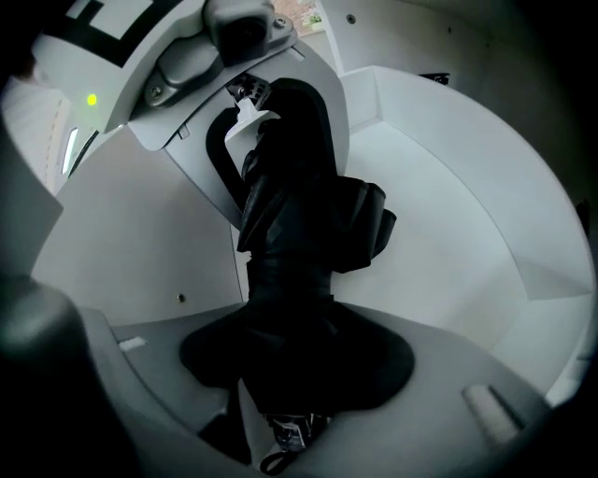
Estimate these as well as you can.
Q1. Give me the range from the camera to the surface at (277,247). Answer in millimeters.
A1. 96 mm

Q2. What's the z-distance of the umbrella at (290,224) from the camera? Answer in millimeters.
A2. 87 mm

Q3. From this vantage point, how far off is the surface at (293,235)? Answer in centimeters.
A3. 8.6 cm

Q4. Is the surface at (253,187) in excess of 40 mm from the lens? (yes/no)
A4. yes

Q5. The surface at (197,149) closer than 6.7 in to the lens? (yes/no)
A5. yes

